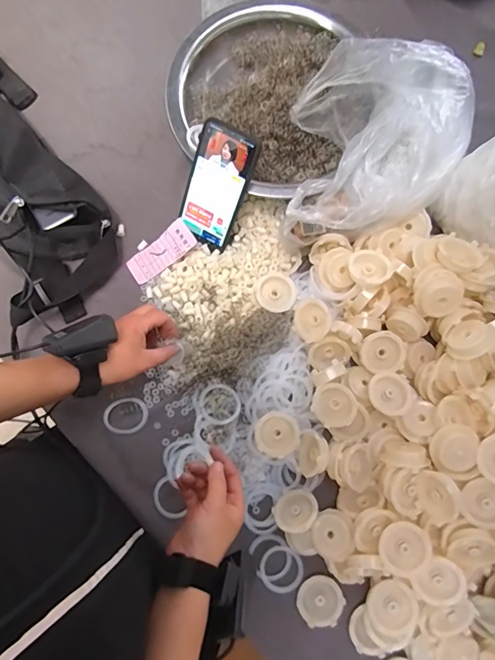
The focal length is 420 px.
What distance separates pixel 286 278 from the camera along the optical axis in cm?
56.1

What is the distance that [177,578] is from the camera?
1.197 ft

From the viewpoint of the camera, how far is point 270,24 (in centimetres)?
62.1

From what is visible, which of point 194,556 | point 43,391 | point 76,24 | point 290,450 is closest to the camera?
point 194,556

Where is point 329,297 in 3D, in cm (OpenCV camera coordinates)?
(10.7, -4.2, 54.9)

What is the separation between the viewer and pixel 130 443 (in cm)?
55.9

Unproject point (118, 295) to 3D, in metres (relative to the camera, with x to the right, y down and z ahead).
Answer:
(-0.181, -0.049, 0.593)

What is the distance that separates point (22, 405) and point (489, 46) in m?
0.85

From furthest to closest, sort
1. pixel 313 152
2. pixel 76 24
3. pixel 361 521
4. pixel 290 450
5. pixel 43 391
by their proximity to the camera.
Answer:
pixel 76 24
pixel 313 152
pixel 290 450
pixel 361 521
pixel 43 391

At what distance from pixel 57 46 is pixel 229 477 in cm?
70.0

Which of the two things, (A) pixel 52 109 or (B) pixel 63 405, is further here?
(A) pixel 52 109

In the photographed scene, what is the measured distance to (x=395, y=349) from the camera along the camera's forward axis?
0.53 m

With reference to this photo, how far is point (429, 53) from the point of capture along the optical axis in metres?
0.52

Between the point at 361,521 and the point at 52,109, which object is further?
the point at 52,109

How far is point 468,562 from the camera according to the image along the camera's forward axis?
18.15 inches

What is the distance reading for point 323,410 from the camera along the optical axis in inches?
20.55

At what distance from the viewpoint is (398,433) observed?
0.51 m

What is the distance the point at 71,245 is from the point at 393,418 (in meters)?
0.49

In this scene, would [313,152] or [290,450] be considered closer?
[290,450]

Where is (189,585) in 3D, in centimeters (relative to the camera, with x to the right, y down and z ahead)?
(-5.1, 22.2, 36.6)

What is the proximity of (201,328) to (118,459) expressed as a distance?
0.21 meters

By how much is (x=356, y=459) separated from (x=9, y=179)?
0.57 meters

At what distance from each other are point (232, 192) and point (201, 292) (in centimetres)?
14.0
